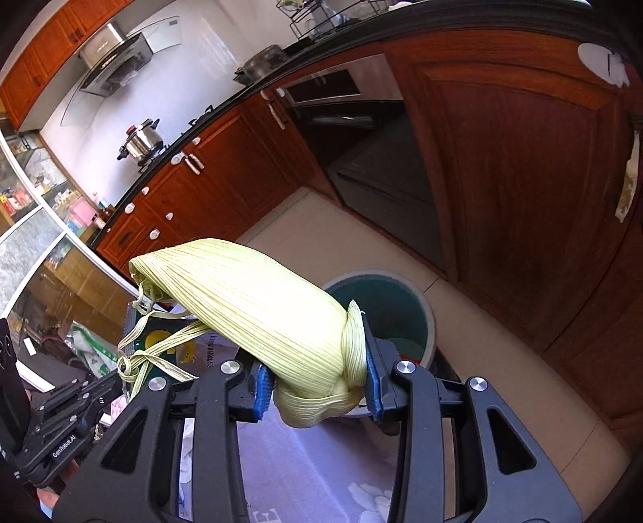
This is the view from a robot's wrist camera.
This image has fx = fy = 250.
is point (x=222, y=151) behind the bin near (x=385, y=305) depth-wise
yes
Kindly provide the distance between the bin near (x=385, y=305) and point (x=246, y=66).
110.7 centimeters
How far is point (x=111, y=262) from where the picture was taken?
114.3 centimeters
What's the z-distance of point (x=324, y=164) from the camera?
92.3 centimeters
Report the depth value at point (x=369, y=357).
8.8 centimeters
Of the two, point (x=320, y=132) and point (x=360, y=416), which is closest to the camera?
point (x=360, y=416)
